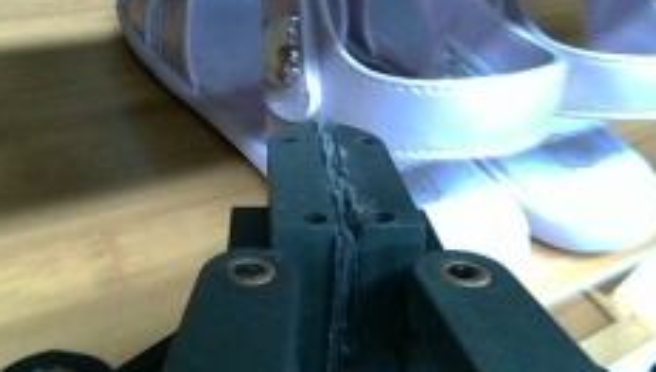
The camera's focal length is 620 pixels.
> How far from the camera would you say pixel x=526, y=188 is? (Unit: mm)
178 mm
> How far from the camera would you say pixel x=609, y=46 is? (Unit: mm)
202 mm
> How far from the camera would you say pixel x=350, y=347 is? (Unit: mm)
82 mm
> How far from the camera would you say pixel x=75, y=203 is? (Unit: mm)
160 mm
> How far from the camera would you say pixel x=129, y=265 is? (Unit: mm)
151 mm
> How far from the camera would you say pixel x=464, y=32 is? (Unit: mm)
169 mm
